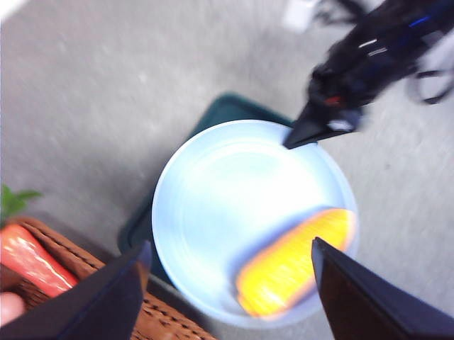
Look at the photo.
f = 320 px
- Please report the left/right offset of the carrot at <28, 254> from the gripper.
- left: 20.7 cm
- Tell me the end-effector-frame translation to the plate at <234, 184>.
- right: 0.1 cm, down: 6.1 cm and forward: 20.5 cm
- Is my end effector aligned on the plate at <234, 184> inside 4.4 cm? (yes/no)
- no
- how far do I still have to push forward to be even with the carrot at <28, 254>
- 17.2 cm
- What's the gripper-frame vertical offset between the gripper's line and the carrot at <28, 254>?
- down: 12.4 cm
